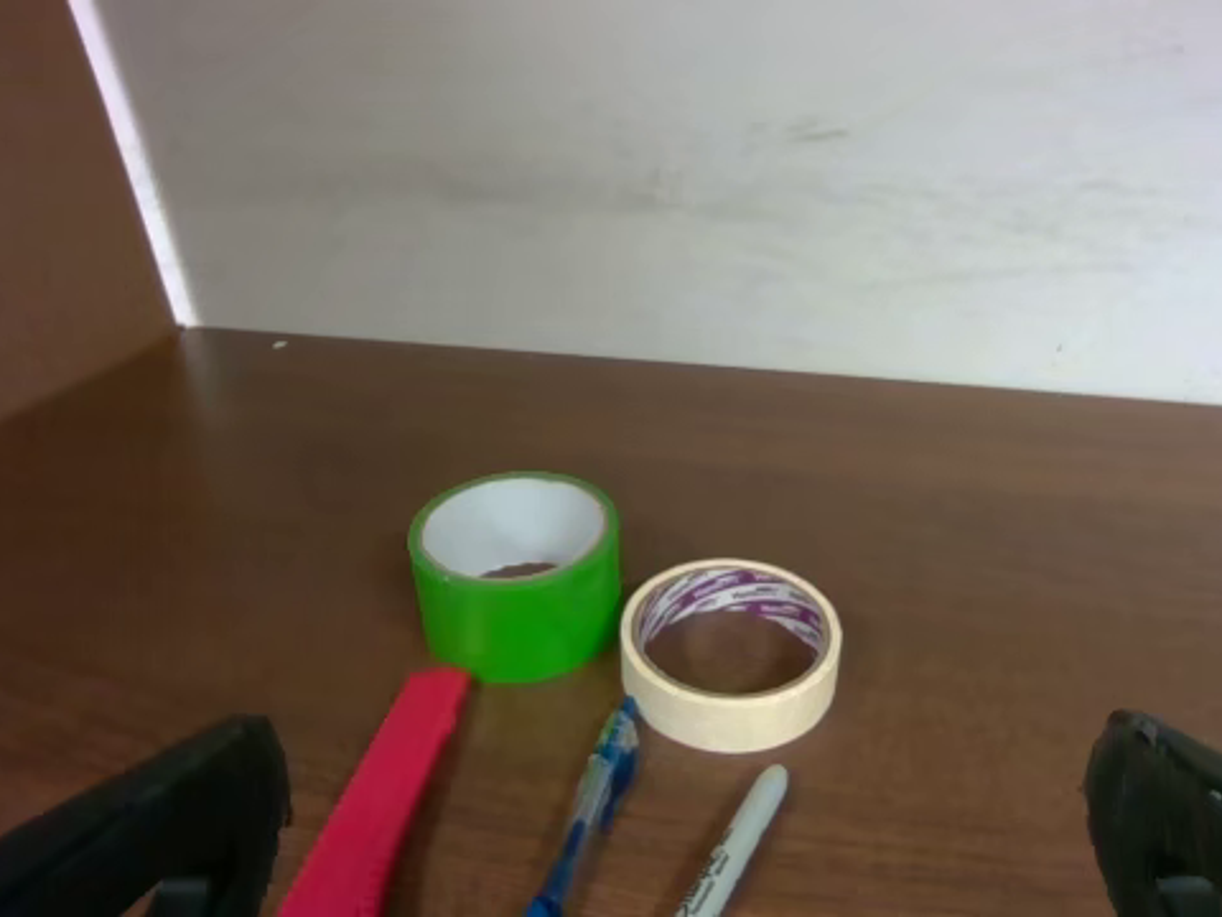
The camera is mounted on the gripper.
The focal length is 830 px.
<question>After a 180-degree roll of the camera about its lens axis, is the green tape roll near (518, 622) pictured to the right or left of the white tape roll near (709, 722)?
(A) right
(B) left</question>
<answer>A</answer>
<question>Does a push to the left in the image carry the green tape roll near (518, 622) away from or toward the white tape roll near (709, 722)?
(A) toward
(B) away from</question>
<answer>B</answer>
